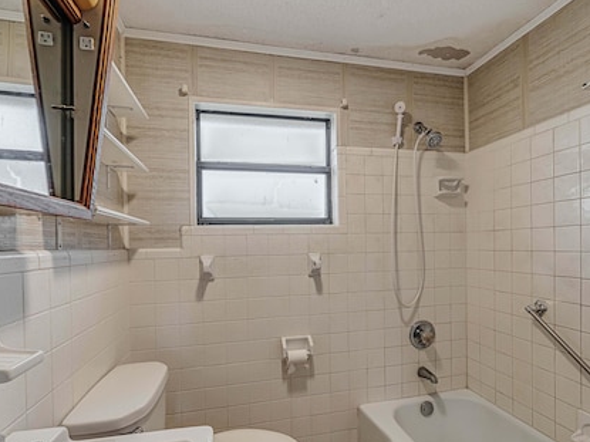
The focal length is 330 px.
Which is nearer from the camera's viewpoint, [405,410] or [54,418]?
[54,418]

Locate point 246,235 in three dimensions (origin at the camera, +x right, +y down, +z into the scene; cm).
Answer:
(-26, 9, 185)

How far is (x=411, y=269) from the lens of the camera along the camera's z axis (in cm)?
200

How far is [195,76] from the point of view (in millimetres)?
1903

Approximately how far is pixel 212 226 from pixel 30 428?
1131mm

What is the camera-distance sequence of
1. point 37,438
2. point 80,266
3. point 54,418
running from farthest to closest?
point 80,266
point 54,418
point 37,438

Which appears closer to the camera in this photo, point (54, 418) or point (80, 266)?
point (54, 418)

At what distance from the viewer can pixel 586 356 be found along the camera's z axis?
1.32 m

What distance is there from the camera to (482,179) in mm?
2013

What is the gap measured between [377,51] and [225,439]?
2176 mm

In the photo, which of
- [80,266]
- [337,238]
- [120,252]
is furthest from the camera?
[337,238]

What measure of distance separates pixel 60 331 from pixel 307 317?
1.18 metres

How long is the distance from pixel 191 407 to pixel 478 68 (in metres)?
2.63

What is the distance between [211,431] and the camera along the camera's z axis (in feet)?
2.98

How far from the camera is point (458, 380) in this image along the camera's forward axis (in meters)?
2.00

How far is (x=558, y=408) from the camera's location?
1427 mm

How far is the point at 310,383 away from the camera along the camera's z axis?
182 cm

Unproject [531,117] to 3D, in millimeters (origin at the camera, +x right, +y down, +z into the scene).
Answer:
(1251, -534, 1722)

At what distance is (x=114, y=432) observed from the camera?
101 centimetres

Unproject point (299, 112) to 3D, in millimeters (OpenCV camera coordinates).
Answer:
(39, -633, 2053)

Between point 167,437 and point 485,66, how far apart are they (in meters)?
2.46

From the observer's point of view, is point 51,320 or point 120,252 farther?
point 120,252

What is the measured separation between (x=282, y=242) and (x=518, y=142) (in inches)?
55.4
